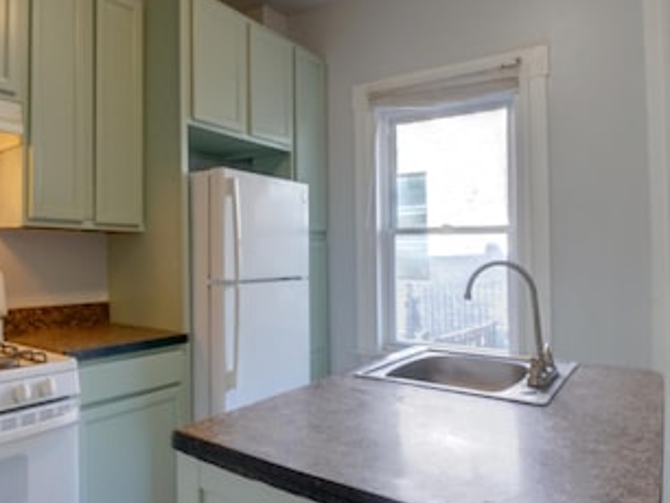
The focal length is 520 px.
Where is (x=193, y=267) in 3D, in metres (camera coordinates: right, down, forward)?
(-0.62, 0.07, 2.23)

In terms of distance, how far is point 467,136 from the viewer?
275 centimetres

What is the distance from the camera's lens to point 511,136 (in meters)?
2.60

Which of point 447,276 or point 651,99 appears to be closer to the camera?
point 651,99

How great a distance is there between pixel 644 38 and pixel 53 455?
108 inches

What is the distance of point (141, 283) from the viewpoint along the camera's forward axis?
2.39m

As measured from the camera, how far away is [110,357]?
6.29 feet

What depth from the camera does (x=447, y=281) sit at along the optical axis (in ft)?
9.14

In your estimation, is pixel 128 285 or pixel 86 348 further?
pixel 128 285

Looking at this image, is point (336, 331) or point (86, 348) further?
point (336, 331)

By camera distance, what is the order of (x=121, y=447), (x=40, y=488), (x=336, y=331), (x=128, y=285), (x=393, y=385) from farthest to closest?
(x=336, y=331)
(x=128, y=285)
(x=121, y=447)
(x=40, y=488)
(x=393, y=385)

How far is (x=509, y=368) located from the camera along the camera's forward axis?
1.59m

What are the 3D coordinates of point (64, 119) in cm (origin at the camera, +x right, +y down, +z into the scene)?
(-111, -54, 208)

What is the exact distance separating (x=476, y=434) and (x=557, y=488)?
236mm

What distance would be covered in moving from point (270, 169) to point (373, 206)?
616mm

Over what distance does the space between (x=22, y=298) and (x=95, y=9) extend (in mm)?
1285

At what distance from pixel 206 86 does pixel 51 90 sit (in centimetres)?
64

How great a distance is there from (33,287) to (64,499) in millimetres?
1000

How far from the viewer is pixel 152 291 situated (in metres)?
2.34

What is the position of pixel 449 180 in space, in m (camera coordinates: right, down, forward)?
(0.60, -0.37, 2.80)

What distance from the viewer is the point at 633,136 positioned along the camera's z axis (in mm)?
2276

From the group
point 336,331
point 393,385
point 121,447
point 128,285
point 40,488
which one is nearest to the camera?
point 393,385

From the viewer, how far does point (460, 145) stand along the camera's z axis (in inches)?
109
